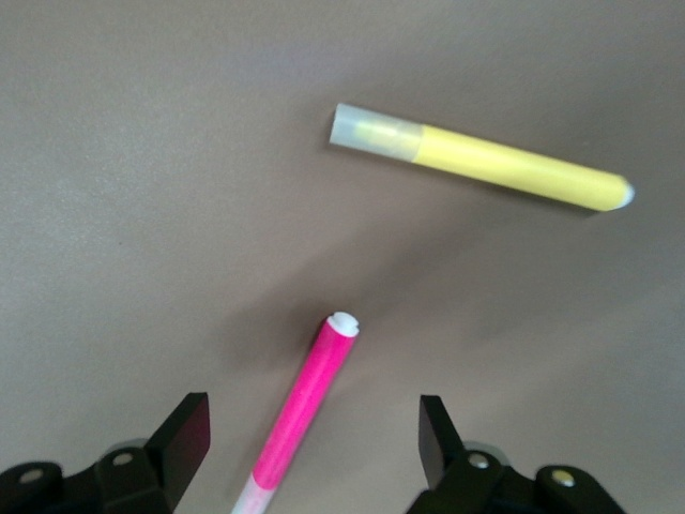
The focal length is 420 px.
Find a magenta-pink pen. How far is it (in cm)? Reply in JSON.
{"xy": [305, 402], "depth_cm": 19.7}
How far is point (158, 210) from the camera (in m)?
0.176
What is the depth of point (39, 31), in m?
0.154
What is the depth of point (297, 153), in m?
0.174
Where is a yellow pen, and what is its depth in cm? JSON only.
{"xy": [482, 159], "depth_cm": 17.0}
